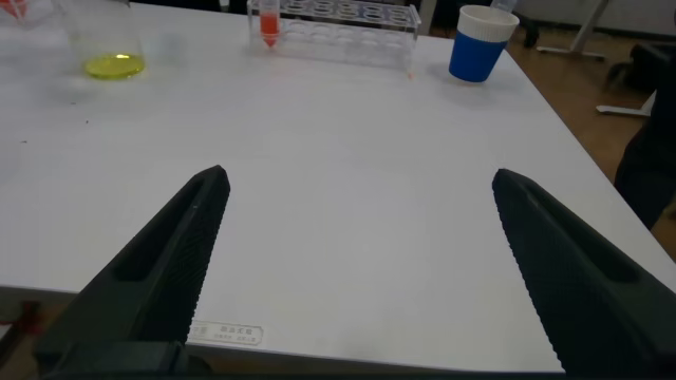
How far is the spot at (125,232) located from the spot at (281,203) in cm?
12.1 centimeters

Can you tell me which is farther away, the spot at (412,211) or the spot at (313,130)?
The spot at (313,130)

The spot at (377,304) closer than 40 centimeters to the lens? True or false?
True

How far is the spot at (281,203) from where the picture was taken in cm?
29.7 centimeters

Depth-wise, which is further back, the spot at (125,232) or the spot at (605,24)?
The spot at (605,24)

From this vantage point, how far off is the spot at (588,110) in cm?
202.0 centimeters

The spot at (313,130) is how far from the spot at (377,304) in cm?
21.2 centimeters

